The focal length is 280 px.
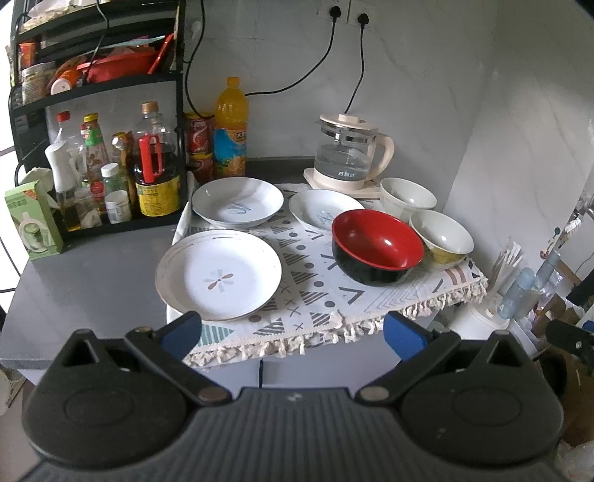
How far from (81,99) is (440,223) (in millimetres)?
924

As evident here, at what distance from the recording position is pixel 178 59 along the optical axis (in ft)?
1.283

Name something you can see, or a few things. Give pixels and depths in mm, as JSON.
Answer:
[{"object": "grey bench", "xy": [89, 274], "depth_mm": 423}, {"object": "fringed patterned cloth", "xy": [327, 297], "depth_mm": 454}, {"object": "shallow white flower-print plate", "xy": [219, 274], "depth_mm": 457}, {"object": "glossy red-and-black bowl", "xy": [377, 247], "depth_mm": 530}]

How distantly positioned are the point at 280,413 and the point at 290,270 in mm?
440

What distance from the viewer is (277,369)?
0.491m

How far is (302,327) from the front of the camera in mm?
402

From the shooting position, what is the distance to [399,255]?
0.499m

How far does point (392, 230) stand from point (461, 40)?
2.841 feet

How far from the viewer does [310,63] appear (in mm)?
629

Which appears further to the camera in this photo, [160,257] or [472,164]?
[472,164]

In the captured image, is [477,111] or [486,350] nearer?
[486,350]

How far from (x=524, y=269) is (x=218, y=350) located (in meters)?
0.933

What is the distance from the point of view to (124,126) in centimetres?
56.0

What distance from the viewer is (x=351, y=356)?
18.88 inches

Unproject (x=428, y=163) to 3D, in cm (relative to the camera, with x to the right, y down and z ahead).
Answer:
(55.8, -35.0, 101.7)

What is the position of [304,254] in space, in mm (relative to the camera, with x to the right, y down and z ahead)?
(21, 12, 529)

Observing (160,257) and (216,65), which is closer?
(160,257)

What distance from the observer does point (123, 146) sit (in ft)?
1.542
